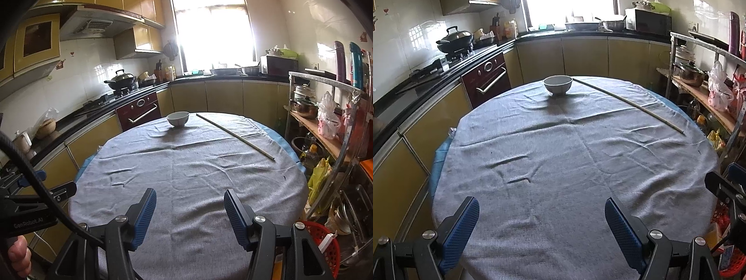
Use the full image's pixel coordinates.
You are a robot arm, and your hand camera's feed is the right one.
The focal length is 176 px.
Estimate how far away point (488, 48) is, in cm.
107.9
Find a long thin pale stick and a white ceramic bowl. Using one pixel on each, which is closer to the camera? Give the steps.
Long thin pale stick: pixel (629, 103), depth ≈ 55.3 cm
White ceramic bowl: pixel (557, 84), depth ≈ 61.1 cm
Compare the depths: 55.3 < 61.1
Answer: long thin pale stick
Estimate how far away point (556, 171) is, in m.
0.379
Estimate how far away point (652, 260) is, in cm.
5.2
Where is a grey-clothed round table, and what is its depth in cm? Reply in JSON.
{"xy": [569, 183], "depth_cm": 35.1}
